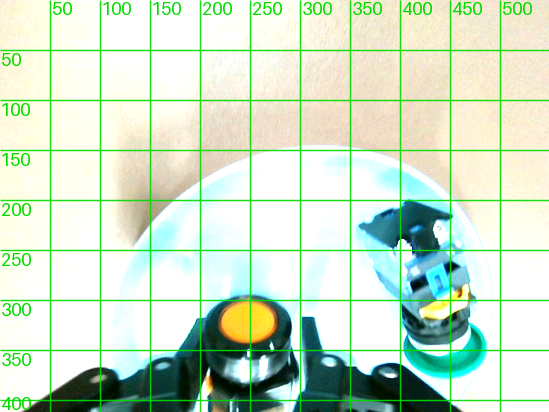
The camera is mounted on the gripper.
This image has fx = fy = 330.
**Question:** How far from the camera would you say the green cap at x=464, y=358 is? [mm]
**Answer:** 151 millimeters.

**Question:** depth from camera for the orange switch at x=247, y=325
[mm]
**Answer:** 132 millimeters.

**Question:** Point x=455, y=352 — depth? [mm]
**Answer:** 152 millimeters.

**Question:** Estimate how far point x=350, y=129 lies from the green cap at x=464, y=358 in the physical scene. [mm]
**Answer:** 117 millimeters.

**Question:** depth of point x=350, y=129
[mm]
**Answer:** 153 millimeters.

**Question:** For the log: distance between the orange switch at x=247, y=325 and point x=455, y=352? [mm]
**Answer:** 98 millimeters.

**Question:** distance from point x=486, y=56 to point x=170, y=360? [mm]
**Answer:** 188 millimeters.

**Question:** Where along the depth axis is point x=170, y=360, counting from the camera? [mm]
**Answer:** 120 millimeters.

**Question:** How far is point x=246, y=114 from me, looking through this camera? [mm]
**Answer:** 146 millimeters.

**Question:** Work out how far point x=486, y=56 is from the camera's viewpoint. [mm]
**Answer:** 153 millimeters.

